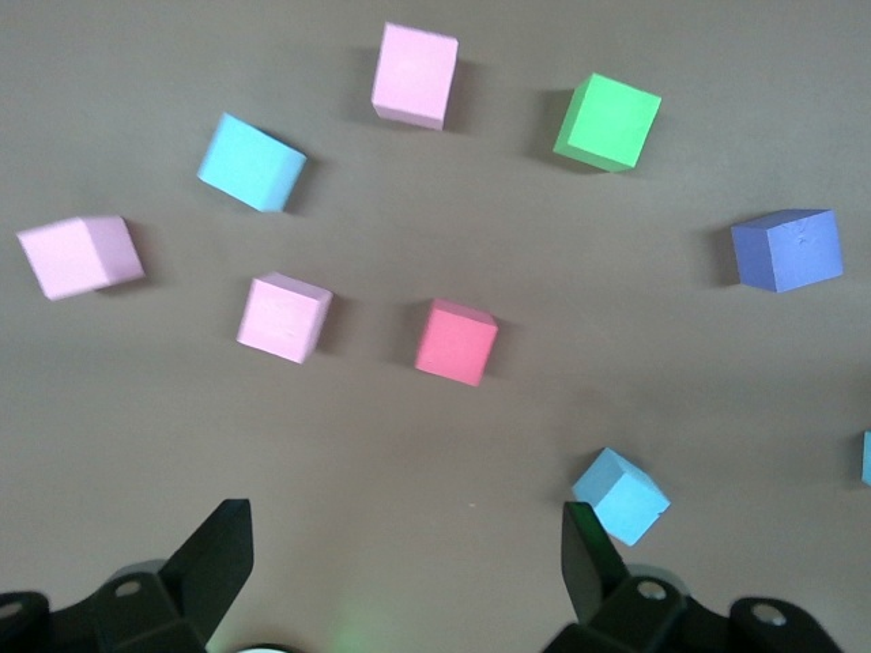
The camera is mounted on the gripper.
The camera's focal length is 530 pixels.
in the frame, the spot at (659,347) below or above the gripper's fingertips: above
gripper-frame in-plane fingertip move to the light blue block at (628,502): right: 197 mm, down: 138 mm
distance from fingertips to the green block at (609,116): 399 mm
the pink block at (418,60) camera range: 430 mm
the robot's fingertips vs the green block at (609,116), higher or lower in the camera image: lower
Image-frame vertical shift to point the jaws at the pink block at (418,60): up
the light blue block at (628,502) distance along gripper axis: 347 mm
